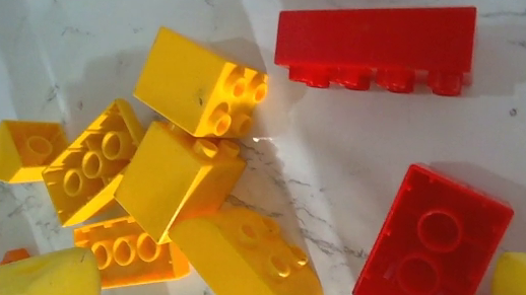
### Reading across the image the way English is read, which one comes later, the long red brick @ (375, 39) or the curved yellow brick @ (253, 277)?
The long red brick

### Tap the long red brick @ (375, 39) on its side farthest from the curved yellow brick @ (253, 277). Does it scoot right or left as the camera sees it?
Left

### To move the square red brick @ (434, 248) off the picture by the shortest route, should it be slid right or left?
Right

